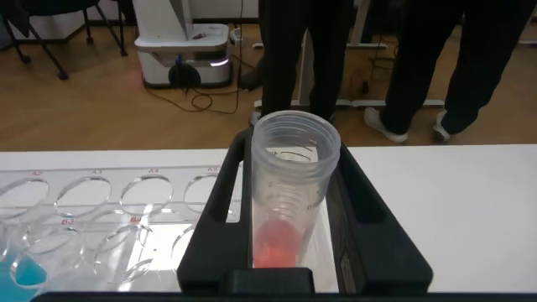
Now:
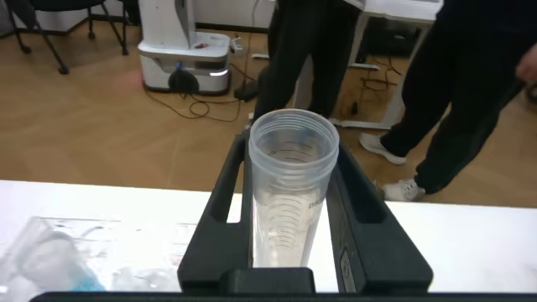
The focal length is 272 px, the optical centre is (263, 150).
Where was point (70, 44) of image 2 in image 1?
[68, 50]
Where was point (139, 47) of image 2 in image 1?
[136, 43]
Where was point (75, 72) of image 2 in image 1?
[75, 77]
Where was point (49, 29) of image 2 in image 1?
[48, 38]
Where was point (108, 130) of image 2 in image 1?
[110, 130]
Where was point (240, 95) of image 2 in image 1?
[243, 84]
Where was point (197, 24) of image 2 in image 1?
[194, 20]
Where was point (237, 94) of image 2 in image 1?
[241, 84]
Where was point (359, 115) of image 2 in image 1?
[370, 94]
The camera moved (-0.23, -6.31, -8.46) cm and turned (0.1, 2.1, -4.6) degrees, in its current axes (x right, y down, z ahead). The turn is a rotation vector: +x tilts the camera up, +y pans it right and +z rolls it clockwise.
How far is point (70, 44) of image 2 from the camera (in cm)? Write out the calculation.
Match in image 1: (68, 50)
Lens distortion: small
With the camera's turn undone = (68, 50) rotated by (-0.1, -2.1, 4.6) degrees = (62, 32)
Disparity in y = 32 - 44 = -12 px
Pixels from centre = 32 - 150 = -118 px
Depth = (focal length * move down - pixels from centre * move ahead) / disparity = (272 * (-6.31) - (-118) * (-8.46)) / (-12) = (-1716.32 - 998.28) / (-12) = -2714.6 / (-12) = 226.2 cm
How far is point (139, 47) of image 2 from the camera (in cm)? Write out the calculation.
Match in image 1: (136, 43)
Lens distortion: small
With the camera's turn undone = (136, 43) rotated by (-0.1, -2.1, 4.6) degrees = (133, 31)
Disparity in y = 31 - 47 = -16 px
Pixels from centre = 31 - 150 = -119 px
Depth = (focal length * move down - pixels from centre * move ahead) / disparity = (272 * (-6.31) - (-119) * (-8.46)) / (-16) = (-1716.32 - 1006.74) / (-16) = -2723.06 / (-16) = 170.2 cm
